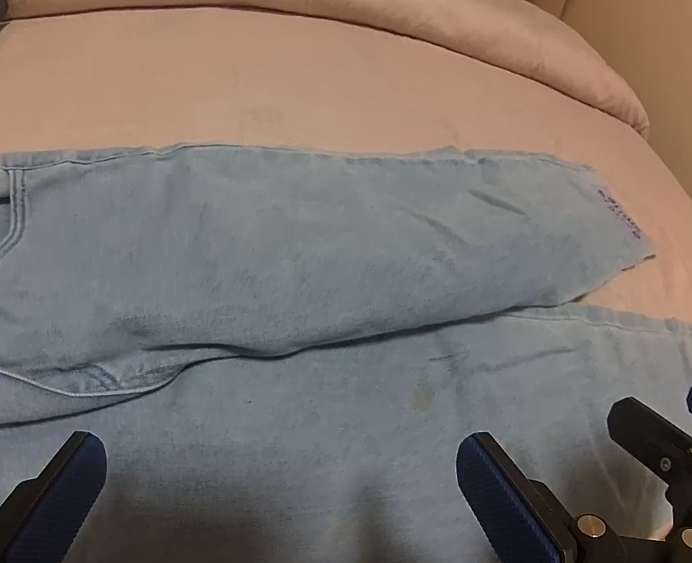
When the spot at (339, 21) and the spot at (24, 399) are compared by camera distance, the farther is the spot at (339, 21).
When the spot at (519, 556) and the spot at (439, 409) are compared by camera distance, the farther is the spot at (439, 409).
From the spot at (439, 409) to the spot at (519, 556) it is 143 millimeters.
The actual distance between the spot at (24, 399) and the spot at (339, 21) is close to 626 millimeters.
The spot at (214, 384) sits 185 millimeters from the camera.
